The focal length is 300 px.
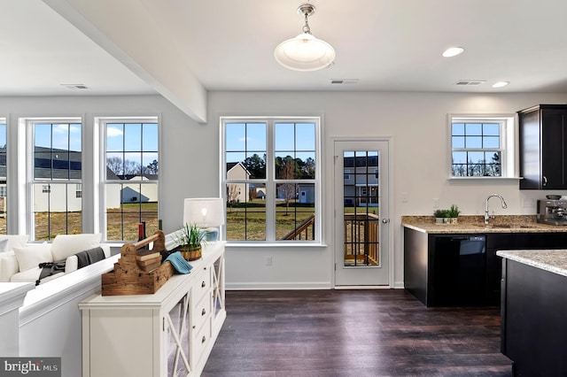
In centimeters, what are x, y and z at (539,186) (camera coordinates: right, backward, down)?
(324, -377, -3)

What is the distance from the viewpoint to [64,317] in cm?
138

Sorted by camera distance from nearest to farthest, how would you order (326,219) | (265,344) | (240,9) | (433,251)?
(240,9) < (265,344) < (433,251) < (326,219)

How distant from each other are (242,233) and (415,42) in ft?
9.80

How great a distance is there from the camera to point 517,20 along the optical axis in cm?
230

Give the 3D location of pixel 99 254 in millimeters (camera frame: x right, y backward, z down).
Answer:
(-1880, -3045, 675)

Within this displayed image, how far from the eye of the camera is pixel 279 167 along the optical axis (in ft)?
13.5

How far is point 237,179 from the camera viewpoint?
412 centimetres

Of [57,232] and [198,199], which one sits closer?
[198,199]

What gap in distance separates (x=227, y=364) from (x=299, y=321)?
926 mm

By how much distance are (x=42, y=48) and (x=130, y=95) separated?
53.1 inches

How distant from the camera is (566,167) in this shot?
12.3 feet

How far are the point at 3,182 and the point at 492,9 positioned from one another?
5.80 meters

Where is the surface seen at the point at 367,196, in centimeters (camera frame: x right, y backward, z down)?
(113, -401, 11)

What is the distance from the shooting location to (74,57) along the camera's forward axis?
2.85 metres

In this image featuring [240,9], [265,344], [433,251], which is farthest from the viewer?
[433,251]

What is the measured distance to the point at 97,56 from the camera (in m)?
2.86

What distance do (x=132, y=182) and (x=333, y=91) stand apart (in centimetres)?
304

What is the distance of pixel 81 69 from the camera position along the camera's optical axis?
124 inches

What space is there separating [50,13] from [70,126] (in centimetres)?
244

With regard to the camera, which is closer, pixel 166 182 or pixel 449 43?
pixel 449 43

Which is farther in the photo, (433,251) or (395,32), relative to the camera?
(433,251)

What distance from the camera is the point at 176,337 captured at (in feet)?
5.56
